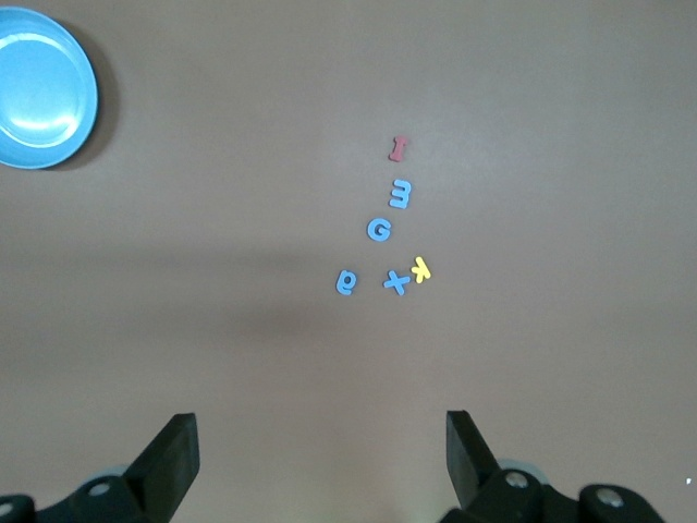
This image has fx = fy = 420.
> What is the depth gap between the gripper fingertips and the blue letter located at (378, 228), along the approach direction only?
433 millimetres
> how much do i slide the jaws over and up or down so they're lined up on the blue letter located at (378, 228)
Right by 53 millimetres; up by 59 millimetres
